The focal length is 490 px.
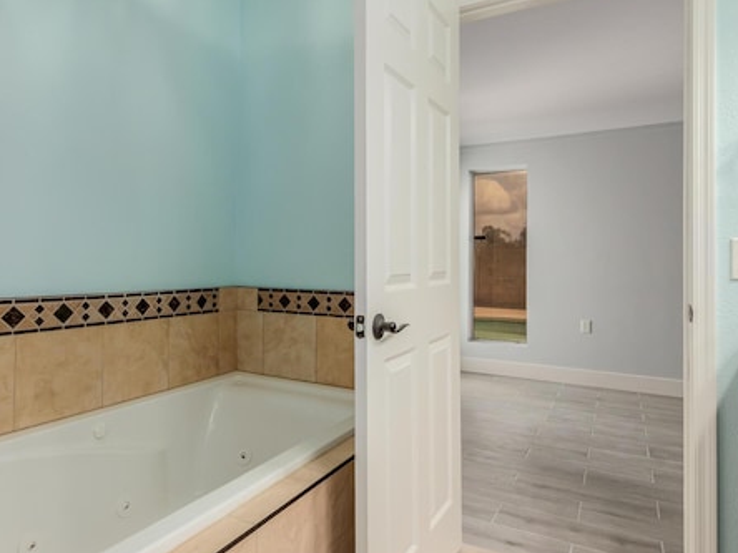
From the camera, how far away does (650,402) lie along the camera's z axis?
4.07 meters

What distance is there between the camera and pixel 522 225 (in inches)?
206

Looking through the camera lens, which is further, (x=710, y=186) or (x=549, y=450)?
(x=549, y=450)

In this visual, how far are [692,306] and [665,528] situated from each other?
3.78 ft

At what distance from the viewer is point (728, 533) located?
5.25ft

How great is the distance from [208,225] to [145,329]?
0.58 meters

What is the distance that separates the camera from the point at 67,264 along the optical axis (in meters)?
1.67

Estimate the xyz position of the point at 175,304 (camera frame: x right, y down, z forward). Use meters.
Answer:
(-0.85, 0.12, 2.09)

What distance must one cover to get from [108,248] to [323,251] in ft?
2.92

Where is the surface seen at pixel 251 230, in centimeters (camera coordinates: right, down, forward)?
(-59, -24, 240)

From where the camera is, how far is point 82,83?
5.53 ft

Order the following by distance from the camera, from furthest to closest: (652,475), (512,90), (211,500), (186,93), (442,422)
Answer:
1. (512,90)
2. (652,475)
3. (186,93)
4. (442,422)
5. (211,500)

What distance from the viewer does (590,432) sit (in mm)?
3344

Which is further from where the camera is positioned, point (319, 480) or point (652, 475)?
point (652, 475)

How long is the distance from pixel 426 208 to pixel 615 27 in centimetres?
214

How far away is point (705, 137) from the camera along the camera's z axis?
1.55 m

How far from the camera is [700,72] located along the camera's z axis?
1.54 meters

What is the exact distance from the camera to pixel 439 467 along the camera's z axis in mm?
1722

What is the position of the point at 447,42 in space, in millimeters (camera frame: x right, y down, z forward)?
(281, -849, 1747)

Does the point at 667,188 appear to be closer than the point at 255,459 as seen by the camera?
No

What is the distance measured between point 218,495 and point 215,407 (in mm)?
1067

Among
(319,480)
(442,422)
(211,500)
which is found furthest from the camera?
(442,422)

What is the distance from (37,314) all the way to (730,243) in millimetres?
2223
